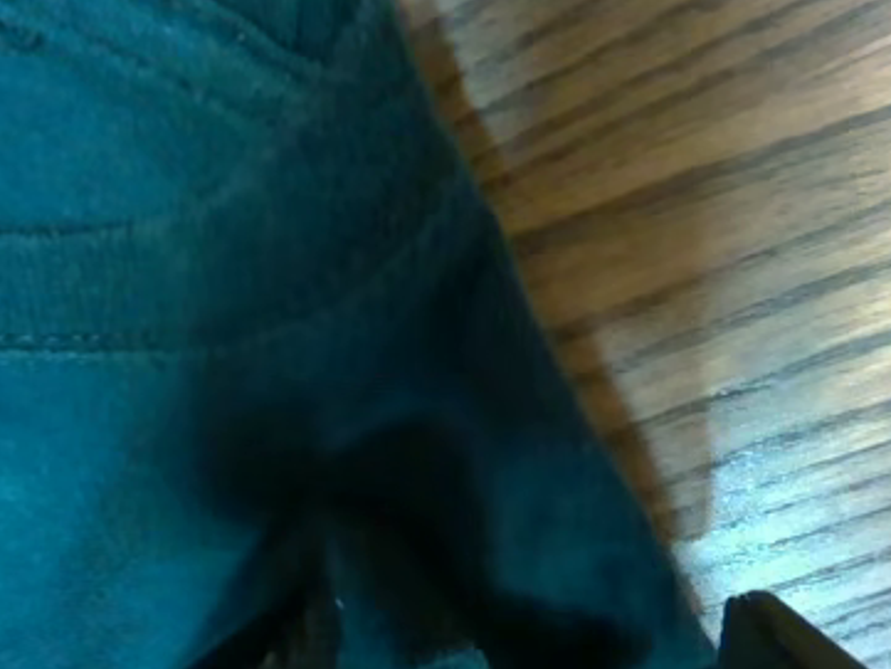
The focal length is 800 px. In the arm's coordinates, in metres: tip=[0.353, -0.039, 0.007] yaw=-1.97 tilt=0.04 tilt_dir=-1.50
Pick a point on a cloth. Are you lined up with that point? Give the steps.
Cloth: at (146, 359)
Where the gripper would land: (522, 587)
Gap right in the picture ≈ -0.043 m
Gap up in the picture ≈ 0.032 m
Picture right, in the arm's axes = (cos(yaw), sin(yaw)) = (cos(-1.97), sin(-1.97)) = (-0.389, -0.921)
Picture up, in the arm's axes = (-sin(yaw), cos(yaw)) = (0.921, -0.389)
Move = gap right · picture right + gap up · picture up = -0.043 · (-0.389, -0.921) + 0.032 · (0.921, -0.389) = (0.046, 0.027) m
New position = tip + move = (0.353, -0.039) + (0.046, 0.027) = (0.399, -0.012) m
Length of the move = √(0.046² + 0.027²) = 0.053 m
Lined up (within 0.02 m)? 0.053 ≥ 0.02, so no
